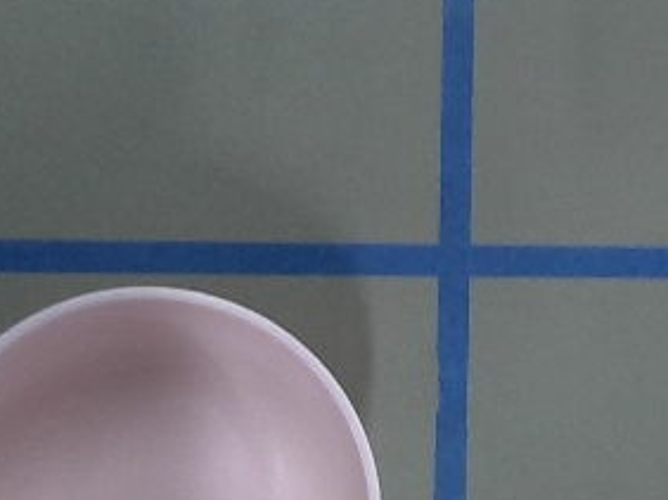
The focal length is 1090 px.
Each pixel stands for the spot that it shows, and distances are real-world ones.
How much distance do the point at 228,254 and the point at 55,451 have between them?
0.078 meters

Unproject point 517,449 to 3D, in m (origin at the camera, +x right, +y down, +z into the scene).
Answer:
(0.059, 0.064, 0.348)

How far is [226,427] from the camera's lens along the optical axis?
34.5 cm

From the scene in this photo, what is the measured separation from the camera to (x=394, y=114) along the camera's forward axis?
34.6cm

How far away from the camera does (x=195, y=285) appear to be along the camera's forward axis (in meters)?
0.349

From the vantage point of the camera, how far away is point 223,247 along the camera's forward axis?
0.348m

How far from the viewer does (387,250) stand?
34.7 cm

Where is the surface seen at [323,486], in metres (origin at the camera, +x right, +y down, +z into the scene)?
(-0.003, 0.069, 0.320)

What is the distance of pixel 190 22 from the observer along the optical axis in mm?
346

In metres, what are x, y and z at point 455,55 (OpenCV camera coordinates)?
(0.039, -0.062, 0.345)

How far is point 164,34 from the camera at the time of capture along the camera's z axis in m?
0.346

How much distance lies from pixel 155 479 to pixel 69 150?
4.13 inches

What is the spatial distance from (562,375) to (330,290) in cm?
7.9

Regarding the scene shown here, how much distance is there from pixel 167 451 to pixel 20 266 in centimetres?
7.3

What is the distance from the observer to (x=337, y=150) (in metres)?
0.346

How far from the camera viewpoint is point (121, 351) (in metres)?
0.334

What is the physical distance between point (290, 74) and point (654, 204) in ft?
0.407

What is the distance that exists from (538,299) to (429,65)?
0.083 m
